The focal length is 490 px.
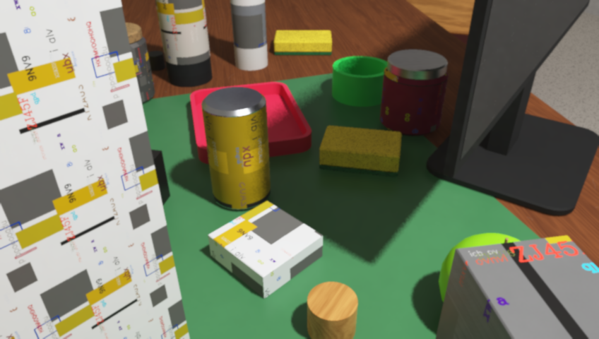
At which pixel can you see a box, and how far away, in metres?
[265,247], 0.448 metres

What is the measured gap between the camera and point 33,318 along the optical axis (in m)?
0.265

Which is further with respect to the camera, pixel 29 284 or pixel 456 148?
pixel 456 148

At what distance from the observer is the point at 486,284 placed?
0.239 meters

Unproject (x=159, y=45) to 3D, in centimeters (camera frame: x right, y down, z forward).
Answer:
(-28.9, -25.6, 100.6)

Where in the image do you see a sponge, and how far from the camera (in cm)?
[302,42], 93.5 cm

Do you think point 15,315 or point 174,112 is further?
point 174,112

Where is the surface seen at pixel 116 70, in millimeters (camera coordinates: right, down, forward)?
(-92, -50, 246)

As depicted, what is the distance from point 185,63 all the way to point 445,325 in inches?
25.30

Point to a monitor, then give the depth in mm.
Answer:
(487, 88), 365 mm

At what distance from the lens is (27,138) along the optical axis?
0.744 ft

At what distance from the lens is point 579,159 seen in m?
0.604

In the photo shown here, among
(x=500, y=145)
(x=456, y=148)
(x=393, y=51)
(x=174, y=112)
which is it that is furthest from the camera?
(x=393, y=51)

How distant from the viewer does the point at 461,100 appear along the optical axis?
33.3 centimetres

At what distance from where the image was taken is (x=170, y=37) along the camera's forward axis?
782 mm

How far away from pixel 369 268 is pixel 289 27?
768 millimetres

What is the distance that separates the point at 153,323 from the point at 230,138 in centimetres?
20.5

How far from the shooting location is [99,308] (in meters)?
0.296

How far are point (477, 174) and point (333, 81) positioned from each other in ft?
0.942

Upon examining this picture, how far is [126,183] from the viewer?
27.6 centimetres

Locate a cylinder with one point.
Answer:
[332,311]
